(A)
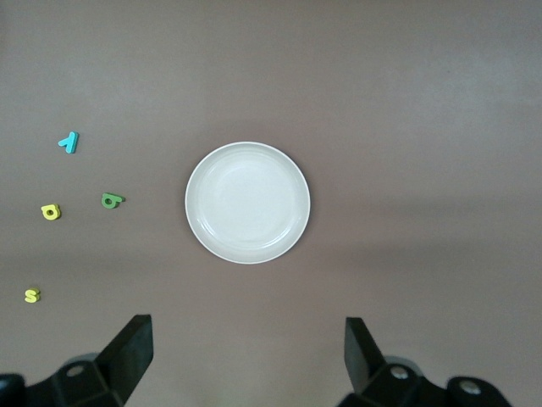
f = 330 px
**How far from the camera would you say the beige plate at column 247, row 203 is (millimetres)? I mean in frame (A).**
540 mm

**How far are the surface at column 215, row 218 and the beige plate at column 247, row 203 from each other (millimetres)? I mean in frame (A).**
60 mm

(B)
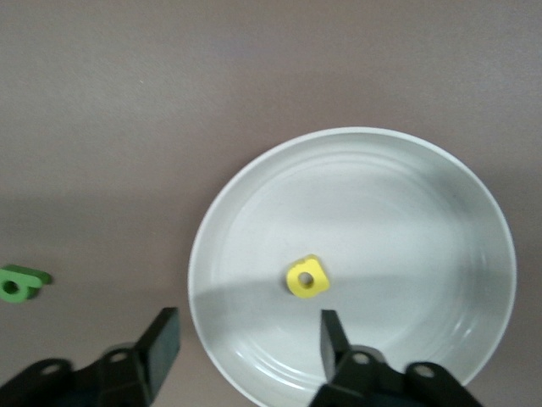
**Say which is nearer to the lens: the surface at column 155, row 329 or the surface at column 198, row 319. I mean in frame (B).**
The surface at column 155, row 329

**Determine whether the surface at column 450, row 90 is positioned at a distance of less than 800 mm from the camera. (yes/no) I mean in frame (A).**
Yes

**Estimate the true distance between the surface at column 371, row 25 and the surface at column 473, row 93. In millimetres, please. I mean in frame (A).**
191 mm

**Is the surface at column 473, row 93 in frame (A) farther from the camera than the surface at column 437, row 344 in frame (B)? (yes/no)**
Yes

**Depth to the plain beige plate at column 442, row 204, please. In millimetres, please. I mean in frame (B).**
202 mm

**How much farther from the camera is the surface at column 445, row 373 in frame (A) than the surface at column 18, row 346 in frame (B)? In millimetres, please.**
363 mm

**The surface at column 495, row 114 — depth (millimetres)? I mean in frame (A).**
512 mm

